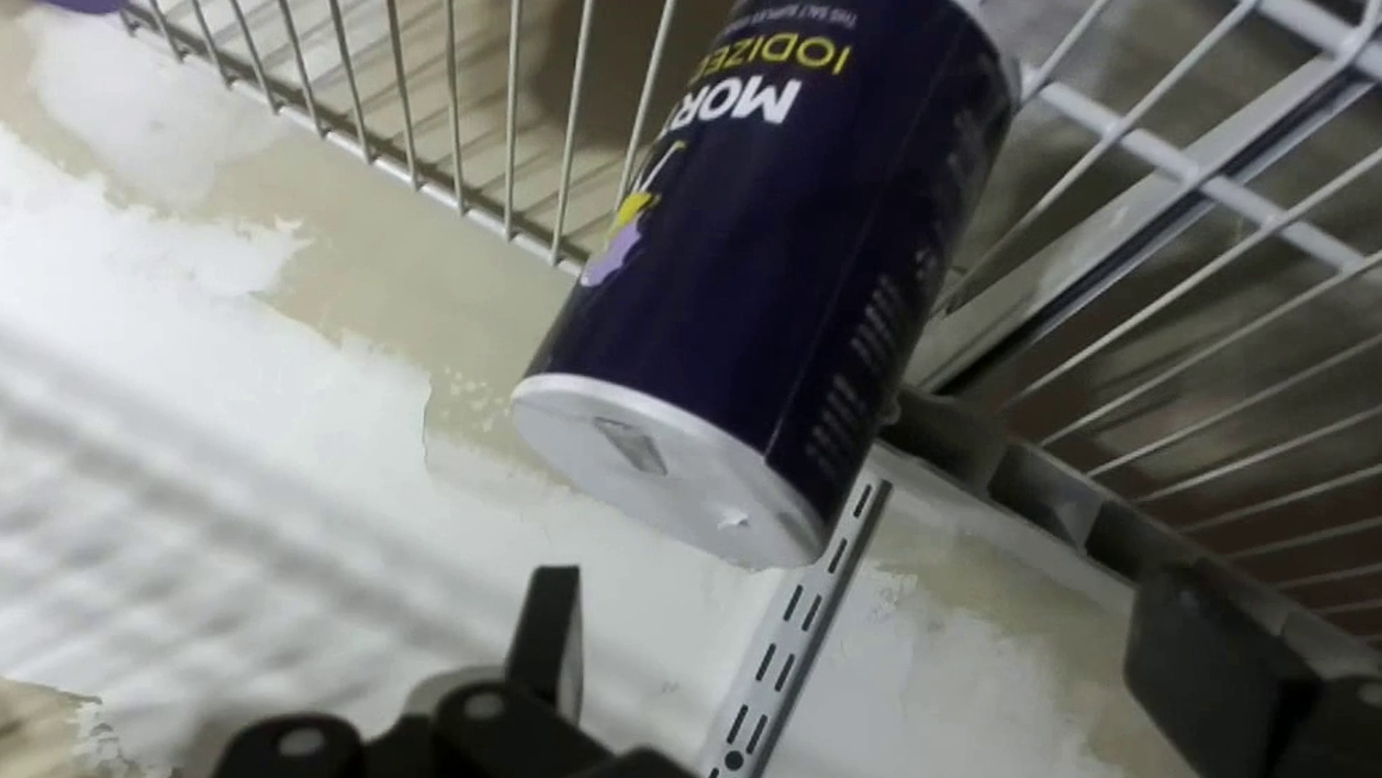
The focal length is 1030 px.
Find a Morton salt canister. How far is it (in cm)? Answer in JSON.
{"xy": [701, 395], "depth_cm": 21.2}
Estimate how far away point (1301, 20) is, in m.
0.226
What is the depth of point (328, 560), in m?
0.468
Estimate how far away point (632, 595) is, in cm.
48.4
